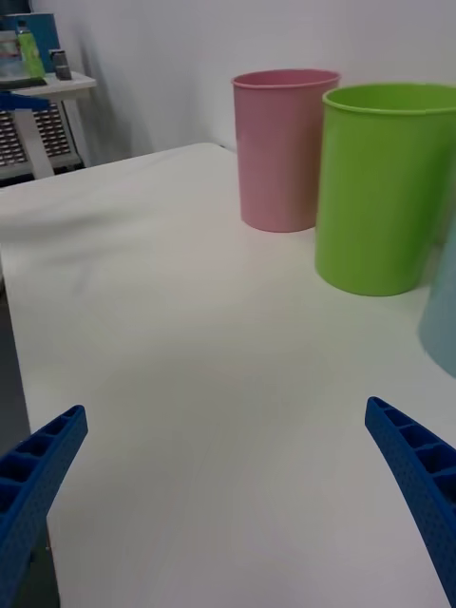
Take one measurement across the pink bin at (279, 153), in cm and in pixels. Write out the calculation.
True span ≈ 27.1 cm
Edges: (285, 69), (285, 232)
Apparent span = 232 - 69 = 163 px
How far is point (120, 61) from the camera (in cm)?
146.2
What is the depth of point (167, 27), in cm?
104.7
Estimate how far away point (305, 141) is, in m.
0.544
